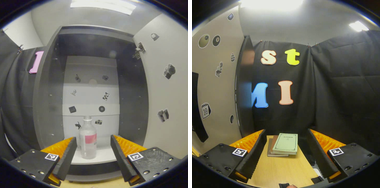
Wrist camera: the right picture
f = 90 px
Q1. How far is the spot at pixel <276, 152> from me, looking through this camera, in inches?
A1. 17 inches

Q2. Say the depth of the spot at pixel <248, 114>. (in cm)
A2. 54 centimetres

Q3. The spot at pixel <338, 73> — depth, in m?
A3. 0.64 metres

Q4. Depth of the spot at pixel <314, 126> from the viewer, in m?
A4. 0.87 metres

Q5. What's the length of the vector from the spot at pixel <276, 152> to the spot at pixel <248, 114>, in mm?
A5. 370 millimetres

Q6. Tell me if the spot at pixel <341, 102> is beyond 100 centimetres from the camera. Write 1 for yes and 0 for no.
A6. 0

